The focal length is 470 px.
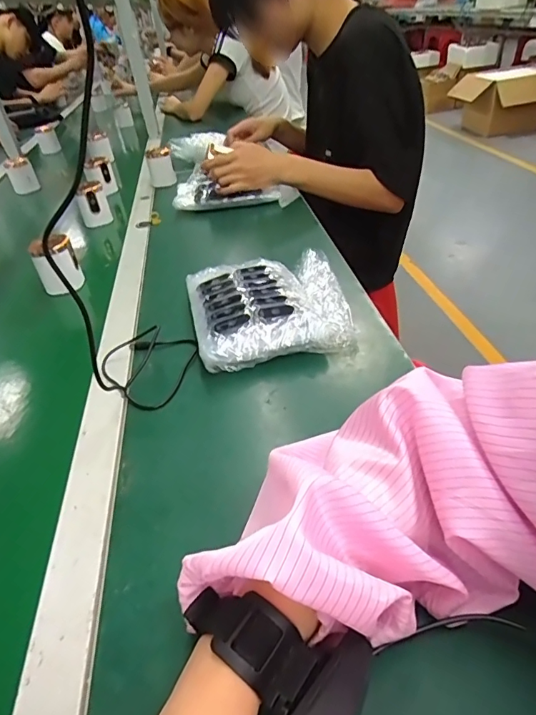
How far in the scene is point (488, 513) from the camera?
25.1 centimetres

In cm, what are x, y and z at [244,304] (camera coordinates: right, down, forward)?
(-2.6, -5.9, 52.7)

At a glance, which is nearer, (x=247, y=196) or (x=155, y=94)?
(x=247, y=196)

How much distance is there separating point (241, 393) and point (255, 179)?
0.56m

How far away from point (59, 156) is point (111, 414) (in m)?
1.35

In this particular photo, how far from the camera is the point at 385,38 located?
2.719 ft

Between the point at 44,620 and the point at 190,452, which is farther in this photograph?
the point at 190,452

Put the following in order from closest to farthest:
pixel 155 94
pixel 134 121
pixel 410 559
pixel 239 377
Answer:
pixel 410 559
pixel 239 377
pixel 134 121
pixel 155 94

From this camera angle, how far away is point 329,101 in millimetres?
1009

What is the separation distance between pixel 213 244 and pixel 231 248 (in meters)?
0.03

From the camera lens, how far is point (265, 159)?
872 mm

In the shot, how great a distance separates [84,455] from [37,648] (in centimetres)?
16.3

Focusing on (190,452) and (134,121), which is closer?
(190,452)

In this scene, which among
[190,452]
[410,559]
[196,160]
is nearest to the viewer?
[410,559]

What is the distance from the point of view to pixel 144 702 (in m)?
0.27

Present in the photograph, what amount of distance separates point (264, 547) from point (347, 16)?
958mm

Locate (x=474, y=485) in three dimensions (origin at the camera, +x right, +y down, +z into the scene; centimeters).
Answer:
(11.4, 7.0, 25.8)

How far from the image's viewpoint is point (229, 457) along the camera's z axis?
1.411 feet

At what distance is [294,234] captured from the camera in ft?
2.68

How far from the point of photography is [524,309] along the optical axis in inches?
67.06

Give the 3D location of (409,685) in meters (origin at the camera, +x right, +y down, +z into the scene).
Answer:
(0.079, 0.183, 0.262)

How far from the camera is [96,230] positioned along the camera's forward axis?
35.62 inches

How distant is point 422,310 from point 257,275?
131.7cm
